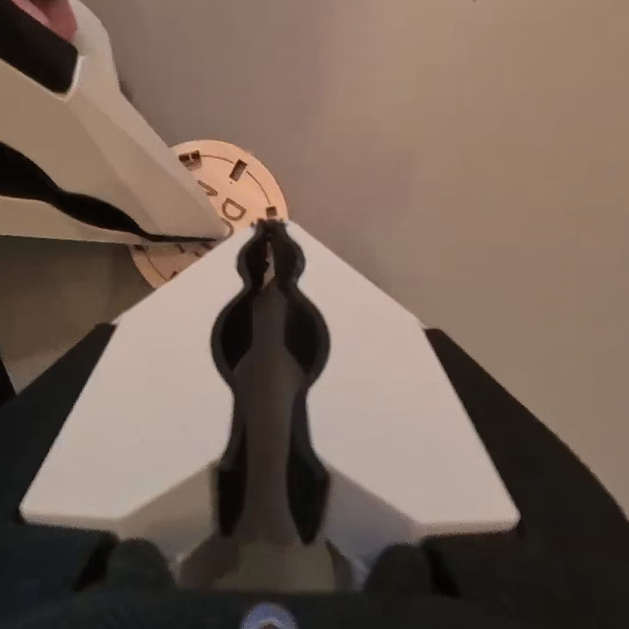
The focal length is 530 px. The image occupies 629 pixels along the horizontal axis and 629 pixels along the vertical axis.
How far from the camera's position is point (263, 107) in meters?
0.152

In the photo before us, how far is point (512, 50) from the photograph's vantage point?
144 millimetres

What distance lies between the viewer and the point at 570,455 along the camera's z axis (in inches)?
3.03

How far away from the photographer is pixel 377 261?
162 millimetres

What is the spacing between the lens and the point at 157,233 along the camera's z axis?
13.4 centimetres

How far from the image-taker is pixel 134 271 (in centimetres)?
16.8

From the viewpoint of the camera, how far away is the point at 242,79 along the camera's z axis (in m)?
0.151

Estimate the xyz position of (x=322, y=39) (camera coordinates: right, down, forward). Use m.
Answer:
(0.001, -0.081, 0.146)

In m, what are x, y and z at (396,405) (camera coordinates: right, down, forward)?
(0.012, 0.013, 0.082)

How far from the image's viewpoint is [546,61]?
144 mm

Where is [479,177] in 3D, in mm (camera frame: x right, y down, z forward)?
(46, -41, 154)

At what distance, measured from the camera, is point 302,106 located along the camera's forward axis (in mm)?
152
